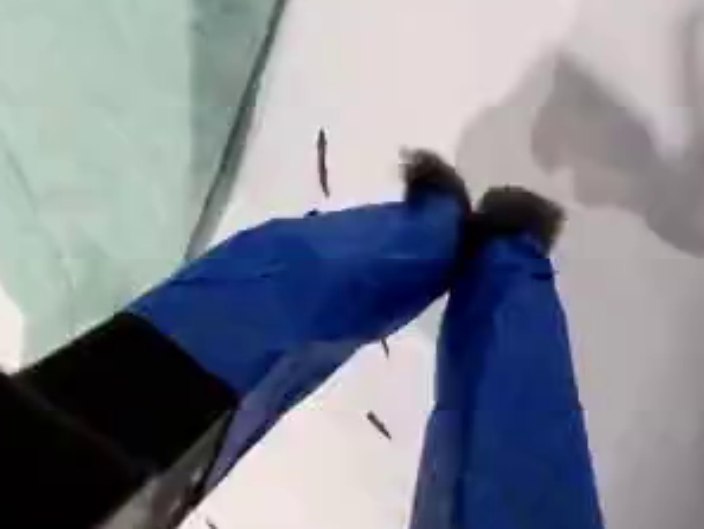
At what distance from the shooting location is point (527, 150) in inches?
6.05

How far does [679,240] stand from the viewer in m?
0.142

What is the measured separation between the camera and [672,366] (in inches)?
5.78

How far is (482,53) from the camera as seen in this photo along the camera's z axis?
6.11 inches

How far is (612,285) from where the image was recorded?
0.150 meters

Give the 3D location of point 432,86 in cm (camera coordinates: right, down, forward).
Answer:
(1.1, -2.5, 16.2)

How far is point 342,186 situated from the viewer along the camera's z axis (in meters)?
0.179

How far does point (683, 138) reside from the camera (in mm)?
138

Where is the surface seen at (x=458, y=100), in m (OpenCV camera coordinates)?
(0.015, -0.022, 0.160)

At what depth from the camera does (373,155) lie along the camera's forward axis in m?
0.173

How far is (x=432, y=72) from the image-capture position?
162 mm
